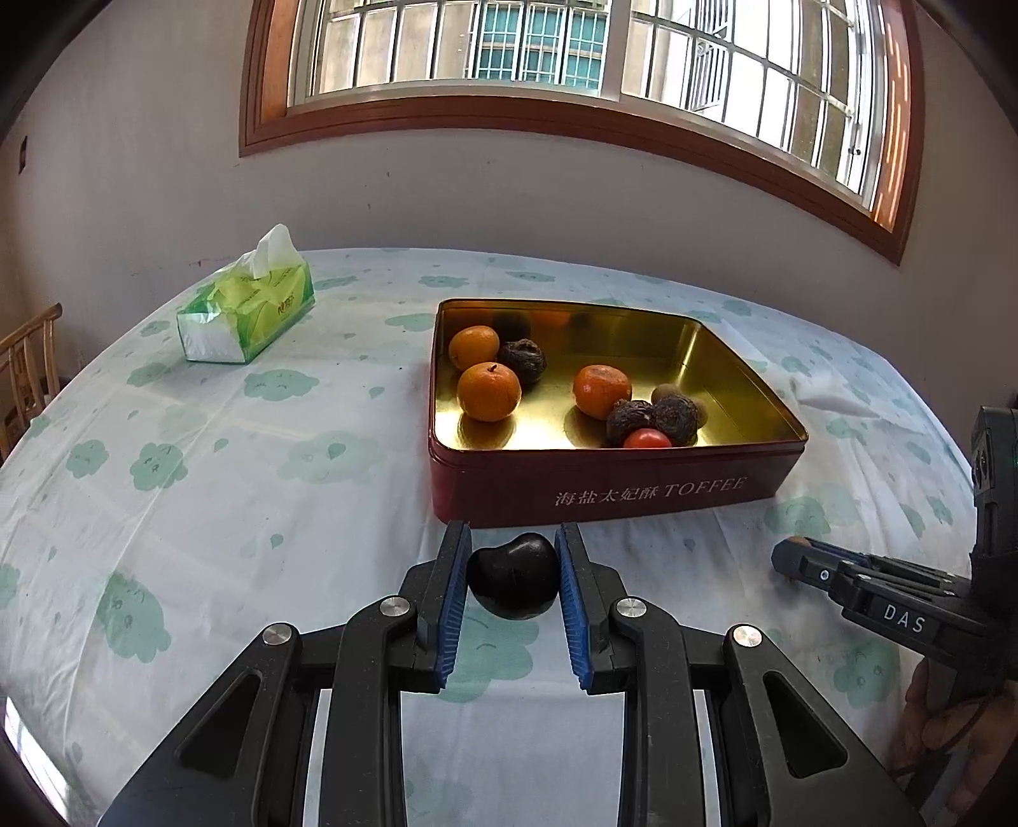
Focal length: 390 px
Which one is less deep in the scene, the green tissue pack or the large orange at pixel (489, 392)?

large orange

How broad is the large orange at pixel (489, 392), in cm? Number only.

4.0

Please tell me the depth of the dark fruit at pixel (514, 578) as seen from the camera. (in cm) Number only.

10.7

